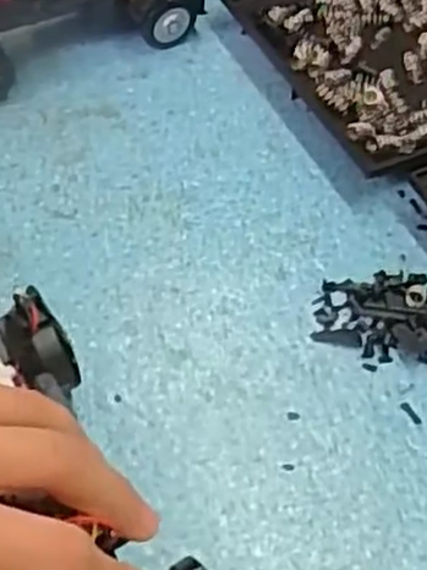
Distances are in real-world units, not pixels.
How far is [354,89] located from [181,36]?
0.100 metres

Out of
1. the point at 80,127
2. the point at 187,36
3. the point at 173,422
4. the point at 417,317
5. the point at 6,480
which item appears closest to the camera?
the point at 6,480

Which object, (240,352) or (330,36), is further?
(330,36)

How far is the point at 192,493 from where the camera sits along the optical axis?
1.045 feet

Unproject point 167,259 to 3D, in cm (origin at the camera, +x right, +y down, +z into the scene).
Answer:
(-2.1, -1.2, 37.6)

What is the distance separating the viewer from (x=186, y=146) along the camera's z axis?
0.417m

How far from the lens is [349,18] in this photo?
1.561ft

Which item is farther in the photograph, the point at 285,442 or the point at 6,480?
the point at 285,442

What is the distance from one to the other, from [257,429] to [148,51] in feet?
0.732

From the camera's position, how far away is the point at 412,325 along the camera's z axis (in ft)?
1.200

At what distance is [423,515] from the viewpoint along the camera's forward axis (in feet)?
1.061

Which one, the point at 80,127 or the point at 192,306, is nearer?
the point at 192,306

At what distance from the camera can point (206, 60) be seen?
0.457 m

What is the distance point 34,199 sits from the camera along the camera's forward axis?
38.8 cm

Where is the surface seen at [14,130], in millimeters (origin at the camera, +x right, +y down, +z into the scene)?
(-99, -76, 410)

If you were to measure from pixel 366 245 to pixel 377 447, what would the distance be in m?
0.097

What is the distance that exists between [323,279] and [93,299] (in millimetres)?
101

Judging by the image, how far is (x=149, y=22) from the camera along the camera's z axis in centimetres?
43.8

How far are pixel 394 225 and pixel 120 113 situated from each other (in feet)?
0.488

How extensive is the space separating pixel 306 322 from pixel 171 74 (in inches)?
6.53

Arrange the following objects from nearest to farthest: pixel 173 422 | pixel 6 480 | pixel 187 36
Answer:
pixel 6 480 → pixel 173 422 → pixel 187 36

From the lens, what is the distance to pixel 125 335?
1.158 feet

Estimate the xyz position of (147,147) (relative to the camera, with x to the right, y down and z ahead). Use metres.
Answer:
(-0.033, -0.068, 0.413)
